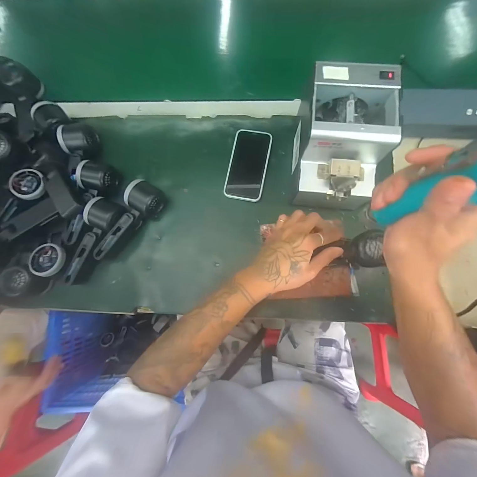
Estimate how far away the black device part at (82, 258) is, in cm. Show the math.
Edge pixels: (96, 233), (72, 284)
Actual size across the view ≈ 10.1 cm
Size in pixels = sqrt((96 - 72)^2 + (284 - 233)^2) = 56 px
Focal length ≈ 230 px
Distance from the camera = focal length * actual size / size in pixels = 230 * 10.1 / 56 = 41.5 cm
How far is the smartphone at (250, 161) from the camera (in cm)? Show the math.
Edge pixels: (255, 131), (241, 200)
Actual size across the view ≈ 14.0 cm
Size in pixels = sqrt((255 - 241)^2 + (200 - 131)^2) = 70 px
Distance from the camera = focal length * actual size / size in pixels = 230 * 14.0 / 70 = 46.0 cm
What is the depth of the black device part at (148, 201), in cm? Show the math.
Edge pixels: (126, 186), (162, 210)
Actual size across the view ≈ 8.2 cm
Size in pixels = sqrt((162 - 126)^2 + (210 - 186)^2) = 43 px
Distance from the camera = focal length * actual size / size in pixels = 230 * 8.2 / 43 = 43.9 cm
